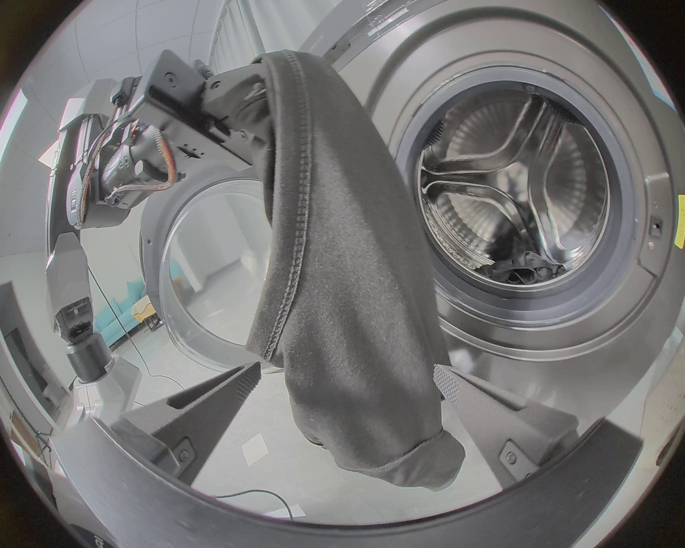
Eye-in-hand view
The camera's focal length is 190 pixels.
Which has the larger depth value, the spot at pixel (x=202, y=171) or the spot at pixel (x=469, y=197)?
The spot at pixel (x=469, y=197)

What distance separates the spot at pixel (x=468, y=254) from the camera?
48.7 centimeters

Depth of the spot at pixel (x=278, y=429) from the viewer?
45.0 centimeters

How far does the camera sit from the spot at pixel (x=215, y=138)?
9.3 centimeters

Does the camera see the spot at pixel (x=171, y=254) from a shorter distance than the spot at pixel (x=206, y=316)? Write 1 for yes and 0 for no.
1

distance from the spot at pixel (x=171, y=254) to the spot at pixel (x=215, y=138)?
25.2 centimeters

I'd like to know the distance between the spot at pixel (x=468, y=254) and the spot at pixel (x=278, y=429).
78.6 centimeters

